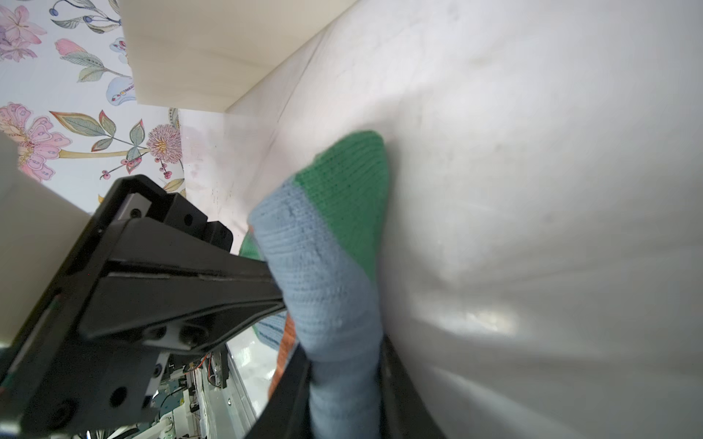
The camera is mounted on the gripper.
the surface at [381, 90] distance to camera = 3 in
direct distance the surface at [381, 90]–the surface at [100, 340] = 5 in
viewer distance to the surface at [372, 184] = 3 in
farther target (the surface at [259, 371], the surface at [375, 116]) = The surface at [259, 371]
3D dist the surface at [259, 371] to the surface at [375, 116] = 10 in
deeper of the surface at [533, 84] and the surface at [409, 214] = The surface at [409, 214]
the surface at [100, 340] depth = 4 in
